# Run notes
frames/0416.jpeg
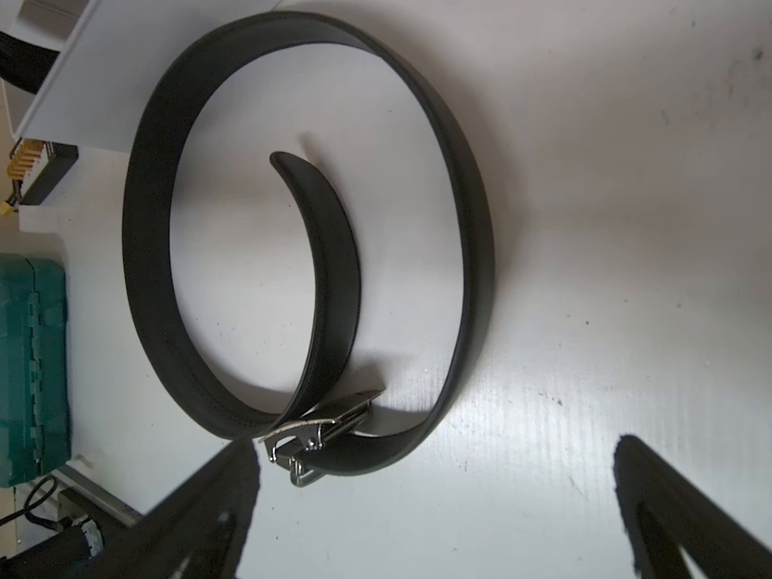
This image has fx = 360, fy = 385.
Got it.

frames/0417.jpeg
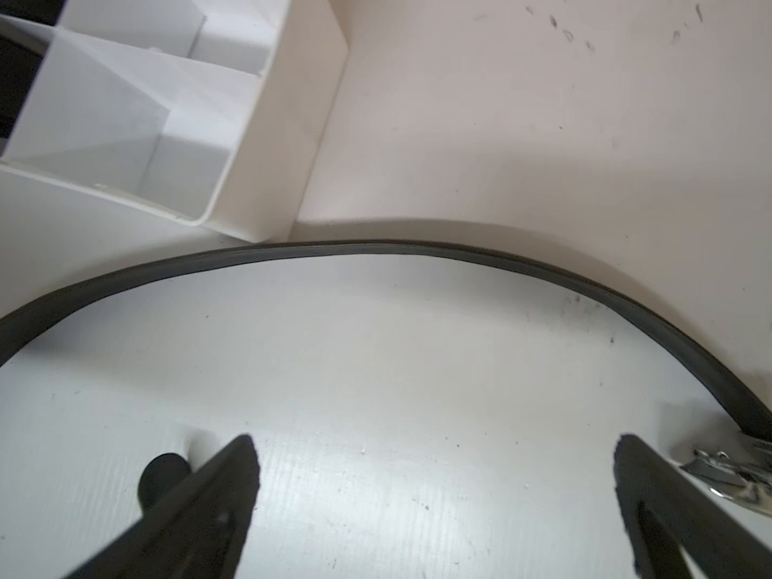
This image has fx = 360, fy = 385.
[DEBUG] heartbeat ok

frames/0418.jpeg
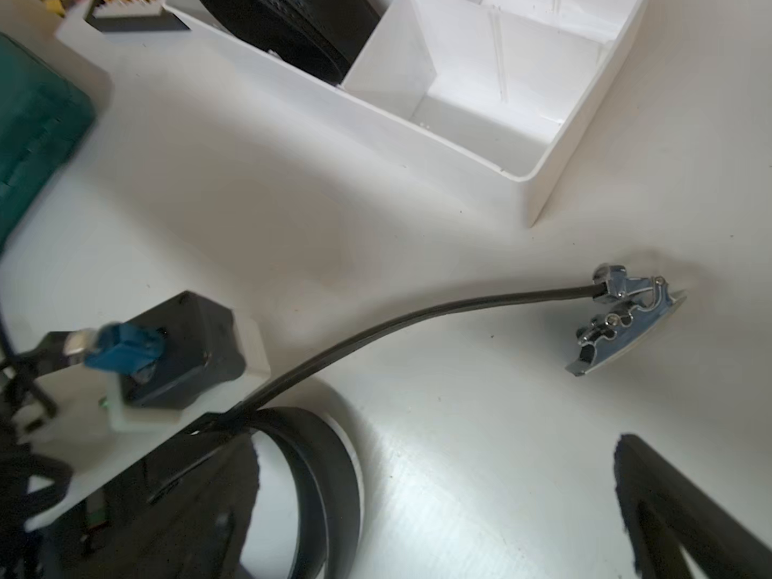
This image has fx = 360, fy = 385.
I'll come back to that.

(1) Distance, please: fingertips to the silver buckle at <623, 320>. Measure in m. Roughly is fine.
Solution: It's 0.17 meters.
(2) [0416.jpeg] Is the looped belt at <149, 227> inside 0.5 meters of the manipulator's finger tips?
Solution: yes
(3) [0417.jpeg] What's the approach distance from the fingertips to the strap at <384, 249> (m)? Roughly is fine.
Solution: 0.16 meters or so.
